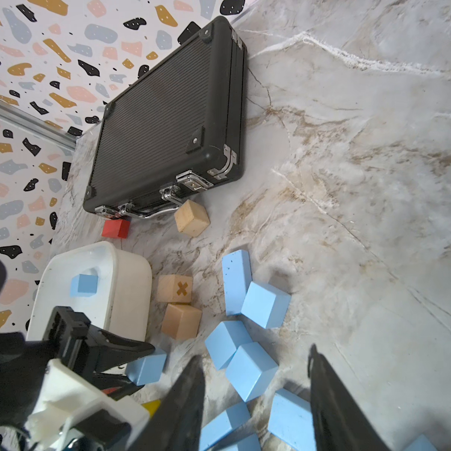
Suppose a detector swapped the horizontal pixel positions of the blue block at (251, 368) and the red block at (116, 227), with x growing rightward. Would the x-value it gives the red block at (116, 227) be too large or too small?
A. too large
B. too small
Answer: A
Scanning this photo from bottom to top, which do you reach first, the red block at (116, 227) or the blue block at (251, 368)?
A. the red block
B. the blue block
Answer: B
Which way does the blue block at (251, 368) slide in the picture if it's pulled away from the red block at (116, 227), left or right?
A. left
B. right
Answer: B
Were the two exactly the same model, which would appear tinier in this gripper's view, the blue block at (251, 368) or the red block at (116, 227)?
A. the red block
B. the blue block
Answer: A
